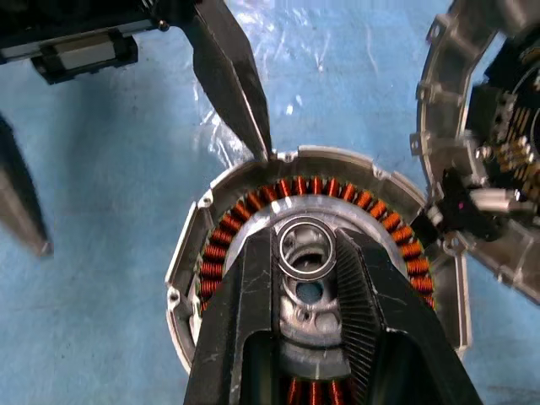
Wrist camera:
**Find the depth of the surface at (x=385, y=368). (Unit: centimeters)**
6.3 centimeters, roughly.

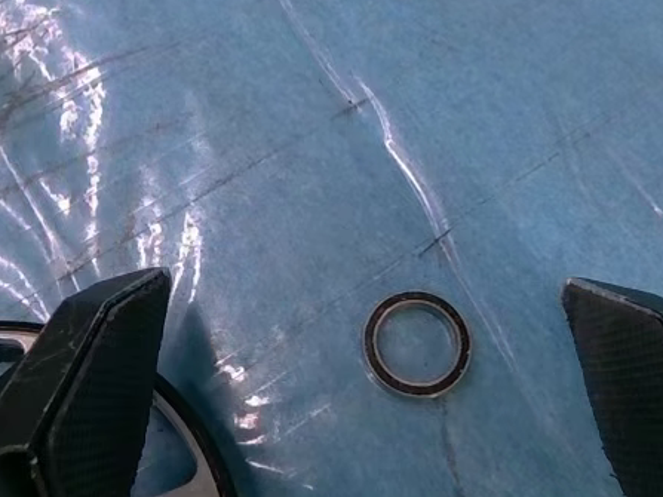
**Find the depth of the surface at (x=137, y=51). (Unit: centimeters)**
13.6 centimeters, roughly.

